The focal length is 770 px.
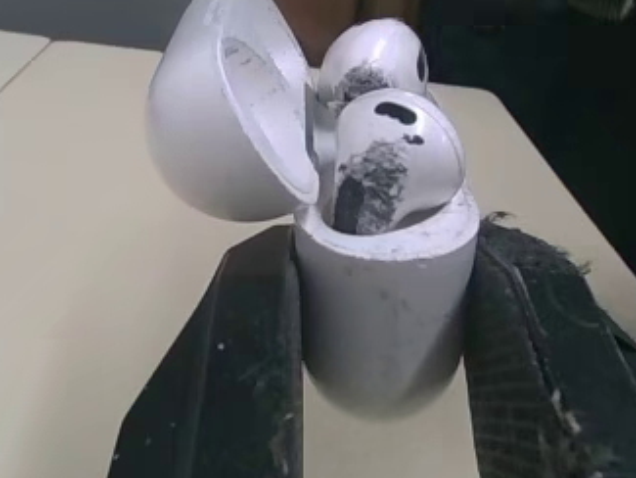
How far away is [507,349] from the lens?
73mm

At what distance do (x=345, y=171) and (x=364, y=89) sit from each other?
1.3 cm

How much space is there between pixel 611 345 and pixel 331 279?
0.091 feet

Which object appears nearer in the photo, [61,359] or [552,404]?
[552,404]

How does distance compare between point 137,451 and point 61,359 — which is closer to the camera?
point 137,451

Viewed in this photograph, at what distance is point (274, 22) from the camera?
0.309 feet

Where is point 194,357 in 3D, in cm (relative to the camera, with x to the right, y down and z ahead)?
(-1.1, 1.1, 7.0)

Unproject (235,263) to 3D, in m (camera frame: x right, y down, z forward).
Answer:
(-0.009, 0.003, 0.083)

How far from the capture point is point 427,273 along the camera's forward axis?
0.078 metres

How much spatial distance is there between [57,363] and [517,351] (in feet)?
0.808

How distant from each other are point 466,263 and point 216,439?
0.032 meters

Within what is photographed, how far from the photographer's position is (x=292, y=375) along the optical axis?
0.227 feet

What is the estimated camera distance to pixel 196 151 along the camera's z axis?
0.081 m

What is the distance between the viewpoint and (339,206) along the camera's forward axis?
0.268 ft

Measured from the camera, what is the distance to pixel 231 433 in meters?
0.064

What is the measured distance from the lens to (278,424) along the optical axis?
0.065 metres

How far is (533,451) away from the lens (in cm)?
6.8

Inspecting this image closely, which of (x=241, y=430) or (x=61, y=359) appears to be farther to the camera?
(x=61, y=359)

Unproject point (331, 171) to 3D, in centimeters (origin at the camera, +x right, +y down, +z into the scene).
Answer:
(0.1, -0.7, 8.4)

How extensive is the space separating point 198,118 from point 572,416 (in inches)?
1.77
